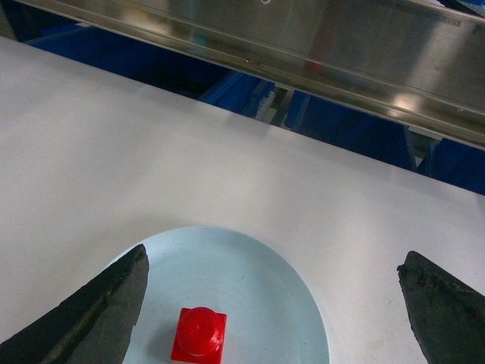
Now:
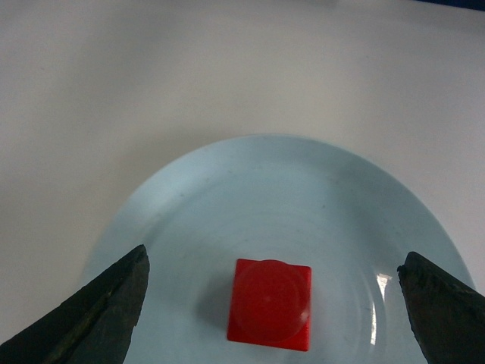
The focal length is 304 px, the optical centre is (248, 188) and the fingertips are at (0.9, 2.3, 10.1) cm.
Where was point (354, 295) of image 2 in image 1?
[256, 338]
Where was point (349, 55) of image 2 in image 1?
[270, 172]
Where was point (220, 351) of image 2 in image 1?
out of view
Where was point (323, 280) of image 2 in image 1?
[237, 327]
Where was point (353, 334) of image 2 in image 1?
out of view
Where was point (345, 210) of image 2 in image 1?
[257, 280]
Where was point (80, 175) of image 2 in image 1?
[65, 243]
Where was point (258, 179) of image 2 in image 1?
[200, 255]
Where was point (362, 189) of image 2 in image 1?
[268, 267]
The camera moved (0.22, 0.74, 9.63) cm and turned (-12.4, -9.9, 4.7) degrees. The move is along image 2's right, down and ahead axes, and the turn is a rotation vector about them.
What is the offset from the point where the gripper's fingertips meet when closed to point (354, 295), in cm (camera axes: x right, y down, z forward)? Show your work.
Same point in image 1: (256, 338)
Lens distortion: small
Corrected for the turn = (256, 338) rotated by (12.4, 9.9, -4.7) degrees = (316, 262)
Parallax in x = 316 - 354 = -38 px
Pixels from centre = 316 - 248 = 68 px
Depth = (focal length * move right - pixels from centre * move ahead) / parallax = (304 * 0.22 - 68 * 9.63) / (-38) = (66.88 - 654.84) / (-38) = -587.96 / (-38) = 15.5 cm
Right of the camera = (x - centre x) * depth / focal length = (354 - 248) * 15.5 / 304 = 5.4 cm
Down from the camera = (y - centre y) * depth / focal length = (295 - 188) * 15.5 / 304 = 5.5 cm
Offset = (right, down, depth) - fingertips = (5.4, 5.5, 15.5) - (0.9, 2.3, 10.1) = (4.5, 3.2, 5.4) cm
Between the fingers? no
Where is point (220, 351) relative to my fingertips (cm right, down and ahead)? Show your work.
Same point in image 1: out of view, so can't triangulate
Depth by eye ≈ 15.0 cm
Right of the camera = (x - centre x) * depth / focal length = (220 - 248) * 15.0 / 304 = -1.4 cm
Down from the camera = (y - centre y) * depth / focal length = (351 - 188) * 15.0 / 304 = 8.0 cm
Offset = (right, down, depth) - fingertips = (-1.4, 8.0, 15.0) - (0.9, 2.3, 10.1) = (-2.3, 5.7, 4.9) cm
Between the fingers? no
